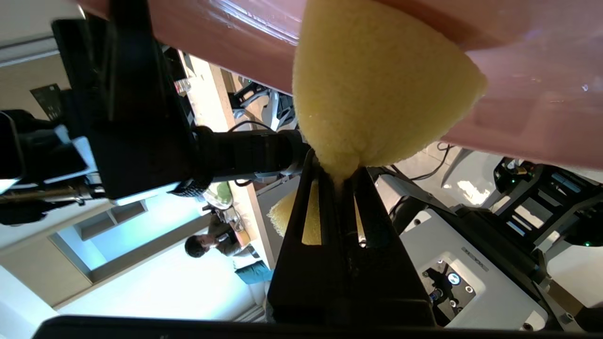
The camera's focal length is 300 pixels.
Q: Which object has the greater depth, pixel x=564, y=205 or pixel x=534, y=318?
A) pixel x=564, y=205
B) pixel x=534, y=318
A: A
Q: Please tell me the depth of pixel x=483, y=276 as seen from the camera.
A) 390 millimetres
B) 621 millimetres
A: A
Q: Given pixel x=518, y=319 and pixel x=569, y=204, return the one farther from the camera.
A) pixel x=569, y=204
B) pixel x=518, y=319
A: A
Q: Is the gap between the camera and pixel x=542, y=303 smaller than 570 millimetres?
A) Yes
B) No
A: A
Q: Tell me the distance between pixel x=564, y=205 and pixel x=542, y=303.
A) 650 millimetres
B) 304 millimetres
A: A
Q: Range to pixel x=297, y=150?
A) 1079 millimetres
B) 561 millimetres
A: B
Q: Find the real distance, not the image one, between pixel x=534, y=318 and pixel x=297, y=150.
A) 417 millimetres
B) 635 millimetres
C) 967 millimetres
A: A
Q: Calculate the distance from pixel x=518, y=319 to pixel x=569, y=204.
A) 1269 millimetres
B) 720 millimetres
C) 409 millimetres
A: B
